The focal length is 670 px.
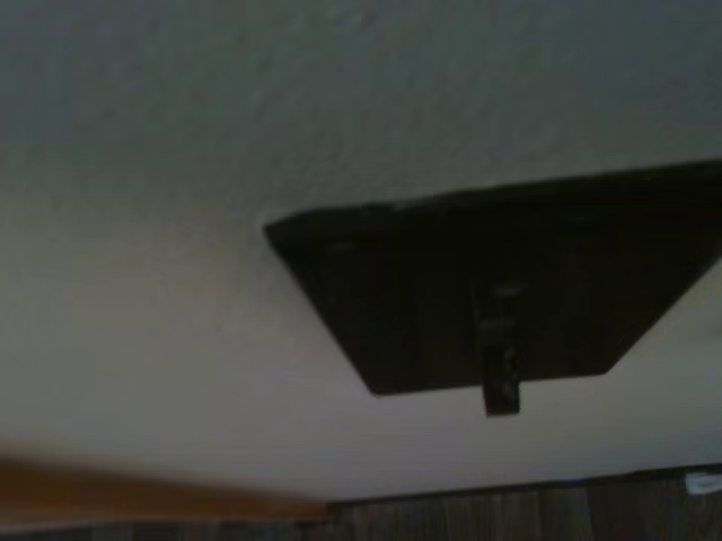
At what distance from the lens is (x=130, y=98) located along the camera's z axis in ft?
0.258

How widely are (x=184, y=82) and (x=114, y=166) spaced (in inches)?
0.80

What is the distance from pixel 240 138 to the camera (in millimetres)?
87

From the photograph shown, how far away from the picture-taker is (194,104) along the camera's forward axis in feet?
0.263

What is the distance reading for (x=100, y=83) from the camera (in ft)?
0.249

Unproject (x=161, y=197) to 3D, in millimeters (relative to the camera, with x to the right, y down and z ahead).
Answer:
(-30, -11, 99)

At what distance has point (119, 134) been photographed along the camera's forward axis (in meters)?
0.084

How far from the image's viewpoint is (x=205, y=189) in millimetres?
98

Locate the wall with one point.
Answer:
[169, 136]

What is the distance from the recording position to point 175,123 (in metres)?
0.083

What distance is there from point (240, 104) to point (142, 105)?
0.011m

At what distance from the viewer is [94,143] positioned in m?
0.086

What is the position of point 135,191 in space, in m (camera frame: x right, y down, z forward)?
(-0.033, -0.012, 0.097)
